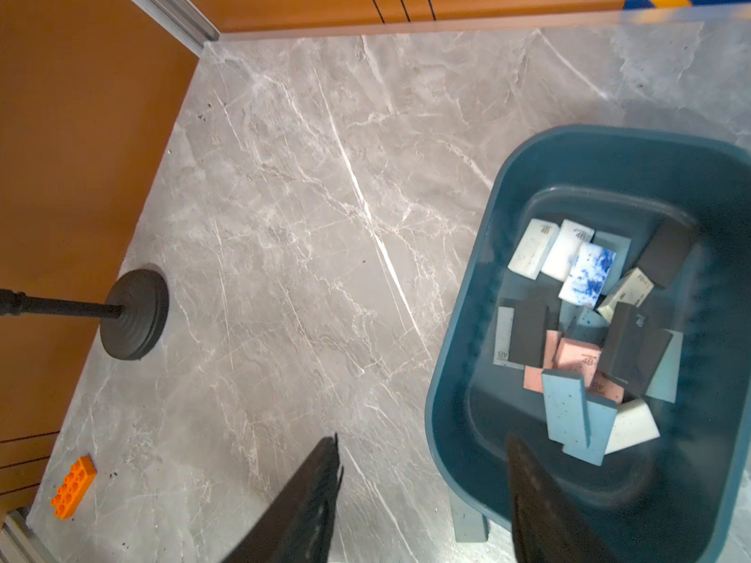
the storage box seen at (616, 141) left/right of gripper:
right
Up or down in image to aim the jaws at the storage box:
up
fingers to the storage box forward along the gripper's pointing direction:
6.5 in
